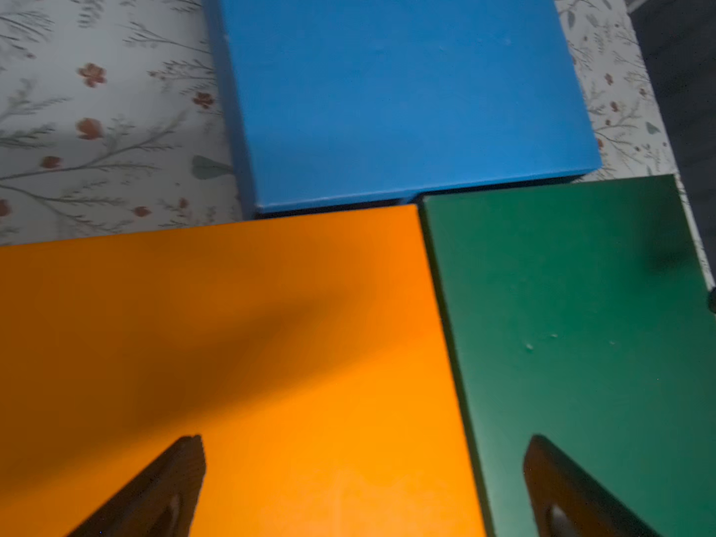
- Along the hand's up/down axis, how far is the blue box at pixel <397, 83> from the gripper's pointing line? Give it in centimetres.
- up 8.8 cm
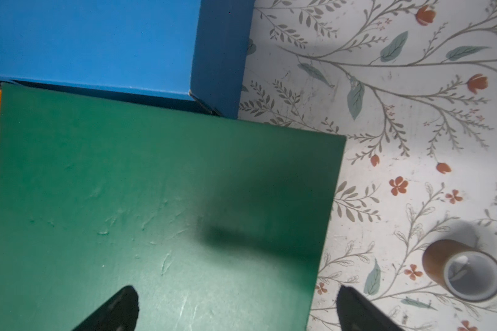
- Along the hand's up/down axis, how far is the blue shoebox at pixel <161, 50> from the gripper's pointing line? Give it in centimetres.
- up 9.8 cm
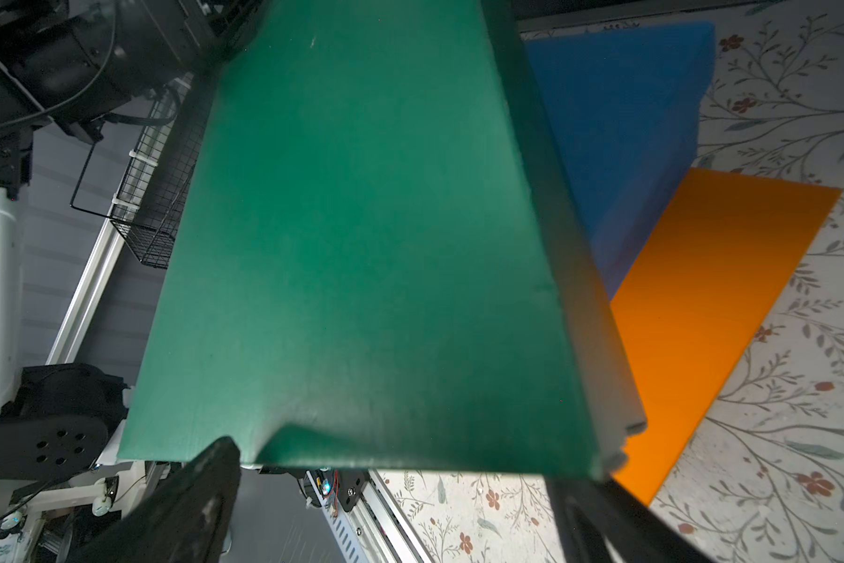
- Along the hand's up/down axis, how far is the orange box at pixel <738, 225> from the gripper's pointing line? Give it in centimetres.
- up 2.0 cm
